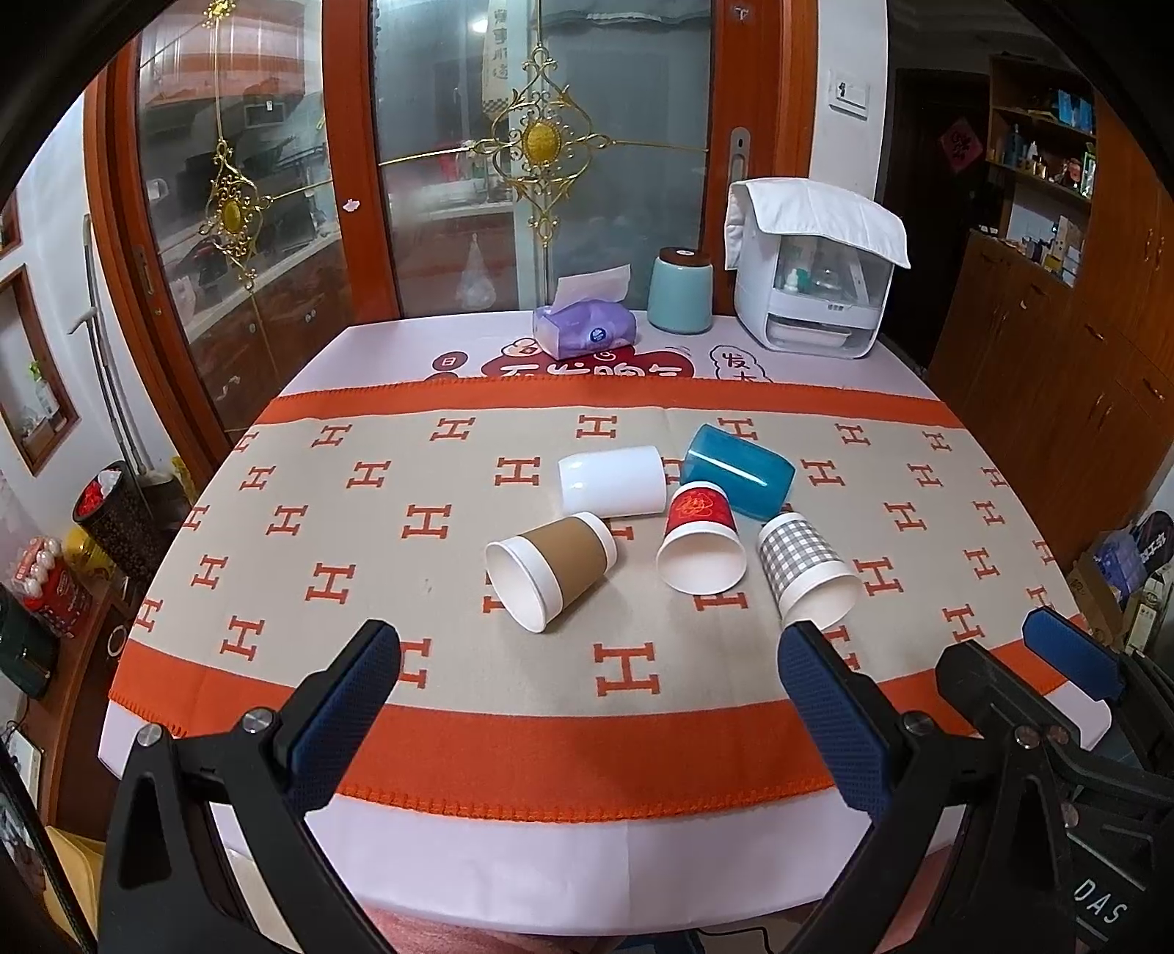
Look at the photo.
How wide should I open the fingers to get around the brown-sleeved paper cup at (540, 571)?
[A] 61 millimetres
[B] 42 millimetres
A
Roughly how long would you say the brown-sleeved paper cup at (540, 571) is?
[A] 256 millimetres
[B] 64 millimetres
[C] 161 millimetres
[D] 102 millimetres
D
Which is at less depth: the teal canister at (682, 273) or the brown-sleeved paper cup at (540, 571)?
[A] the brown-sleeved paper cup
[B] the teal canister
A
